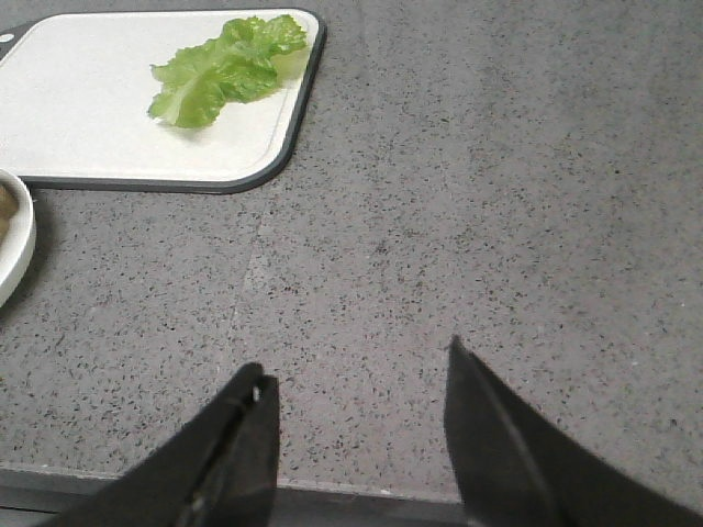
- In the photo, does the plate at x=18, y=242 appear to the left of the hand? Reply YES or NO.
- YES
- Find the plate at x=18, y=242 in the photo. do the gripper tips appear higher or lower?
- lower
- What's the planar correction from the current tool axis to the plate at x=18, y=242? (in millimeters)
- 223 mm to the left and 50 mm down
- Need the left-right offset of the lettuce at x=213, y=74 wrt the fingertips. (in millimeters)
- 116 mm to the left
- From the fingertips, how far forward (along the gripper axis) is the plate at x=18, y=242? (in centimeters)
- 24 cm
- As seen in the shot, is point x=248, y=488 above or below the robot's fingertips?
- below
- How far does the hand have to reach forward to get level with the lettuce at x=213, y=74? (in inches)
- 15 in
